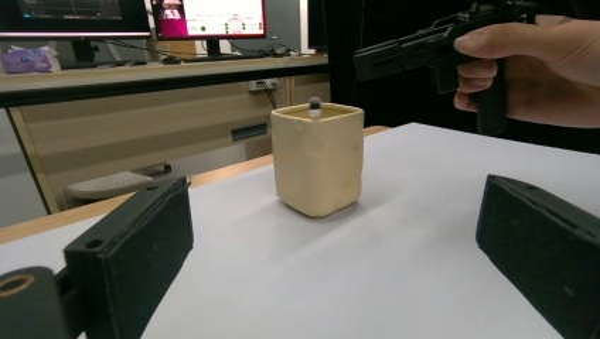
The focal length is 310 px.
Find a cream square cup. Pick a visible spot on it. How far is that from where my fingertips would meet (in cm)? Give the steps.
Where the fingertips would meet: at (326, 189), depth ≈ 11.4 cm
Cream square cup: at (317, 144), depth ≈ 29.3 cm
Ahead = object depth − fingertip depth = 29.3 − 11.4 = 17.9 cm
Right of the fingertips ≈ 0.7 cm
Down from the fingertips ≈ -3.1 cm
Straight-line distance = √(ahead² + right² + down²) = √(17.9² + 0.7² + (-3.1)²) = 18.2 cm
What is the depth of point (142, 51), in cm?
173.7
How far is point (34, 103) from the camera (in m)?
0.834
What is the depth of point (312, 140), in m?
0.292
